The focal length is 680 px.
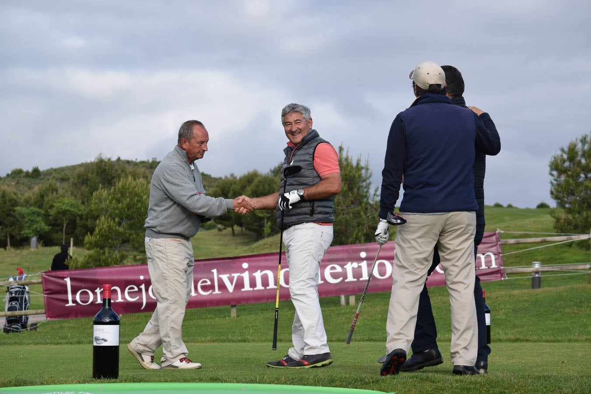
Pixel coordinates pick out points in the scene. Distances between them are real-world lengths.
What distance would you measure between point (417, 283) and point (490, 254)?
38.8 feet

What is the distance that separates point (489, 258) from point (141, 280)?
7.95 meters

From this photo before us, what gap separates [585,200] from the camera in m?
28.4

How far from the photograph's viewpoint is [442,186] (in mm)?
4637

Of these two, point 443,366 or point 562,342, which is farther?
point 562,342

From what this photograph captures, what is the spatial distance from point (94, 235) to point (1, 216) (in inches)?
1447

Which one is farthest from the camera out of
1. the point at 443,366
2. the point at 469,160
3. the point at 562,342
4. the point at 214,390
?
the point at 562,342

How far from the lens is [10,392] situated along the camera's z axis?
3.98 meters

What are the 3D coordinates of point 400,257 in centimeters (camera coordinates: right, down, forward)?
(74, 42, 478)

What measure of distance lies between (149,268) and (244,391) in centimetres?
223

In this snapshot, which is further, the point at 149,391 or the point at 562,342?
the point at 562,342

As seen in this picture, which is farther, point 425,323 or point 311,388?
point 425,323

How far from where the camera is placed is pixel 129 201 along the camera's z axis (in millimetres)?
22766

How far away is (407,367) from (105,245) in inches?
737

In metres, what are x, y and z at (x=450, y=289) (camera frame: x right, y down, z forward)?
(1.10, 0.66, 4.83)

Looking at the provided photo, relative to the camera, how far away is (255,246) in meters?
38.8

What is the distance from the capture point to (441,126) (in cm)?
467

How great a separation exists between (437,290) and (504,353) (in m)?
15.0

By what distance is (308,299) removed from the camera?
557 centimetres

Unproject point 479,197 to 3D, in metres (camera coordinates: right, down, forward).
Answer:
(1.40, 0.00, 5.17)

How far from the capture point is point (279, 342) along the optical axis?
1014 centimetres

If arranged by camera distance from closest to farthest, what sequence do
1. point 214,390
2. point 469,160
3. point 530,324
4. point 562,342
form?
point 214,390 < point 469,160 < point 562,342 < point 530,324

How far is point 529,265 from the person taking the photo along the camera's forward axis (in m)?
28.0
